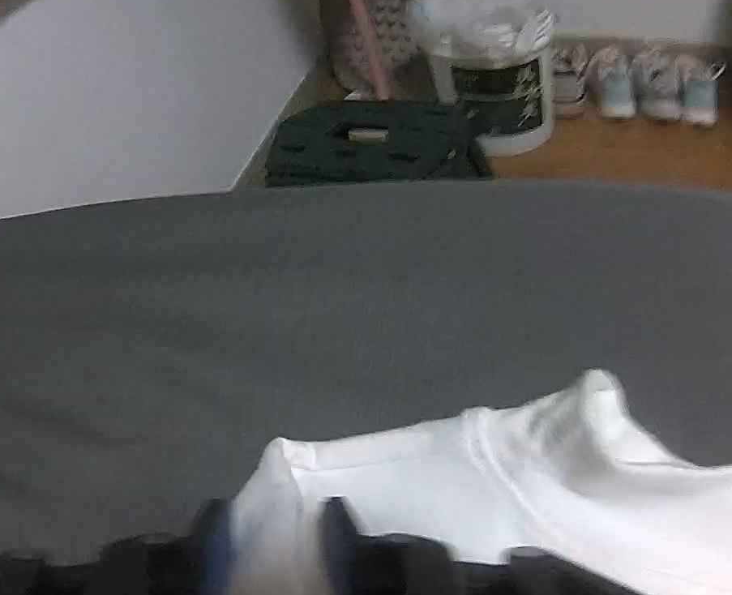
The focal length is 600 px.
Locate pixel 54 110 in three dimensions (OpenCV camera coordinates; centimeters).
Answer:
(-38.5, -25.1, 67.0)

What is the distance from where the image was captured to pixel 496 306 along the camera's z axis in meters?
0.21

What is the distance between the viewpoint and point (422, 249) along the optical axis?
0.24 meters

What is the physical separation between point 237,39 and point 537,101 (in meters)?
0.56

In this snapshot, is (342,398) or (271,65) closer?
(342,398)

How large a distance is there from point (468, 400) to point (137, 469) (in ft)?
0.39

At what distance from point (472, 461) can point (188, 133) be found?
0.90m

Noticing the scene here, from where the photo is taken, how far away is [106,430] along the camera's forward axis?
213 millimetres

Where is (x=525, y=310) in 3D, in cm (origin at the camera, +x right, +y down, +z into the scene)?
(5.7, 0.4, 20.9)

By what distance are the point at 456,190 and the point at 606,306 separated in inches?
3.60

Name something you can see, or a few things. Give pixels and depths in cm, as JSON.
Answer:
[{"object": "wooden floor", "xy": [631, 150], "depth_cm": 99.3}, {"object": "white bucket", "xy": [497, 77], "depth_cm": 90.9}]

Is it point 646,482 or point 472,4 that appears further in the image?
point 472,4

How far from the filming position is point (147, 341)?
24.2cm

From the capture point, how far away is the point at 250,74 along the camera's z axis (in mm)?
1102

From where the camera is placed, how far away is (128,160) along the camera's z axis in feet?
2.65

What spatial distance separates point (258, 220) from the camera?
28.2 centimetres

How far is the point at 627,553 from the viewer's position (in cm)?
13.2

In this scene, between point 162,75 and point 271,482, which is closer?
point 271,482
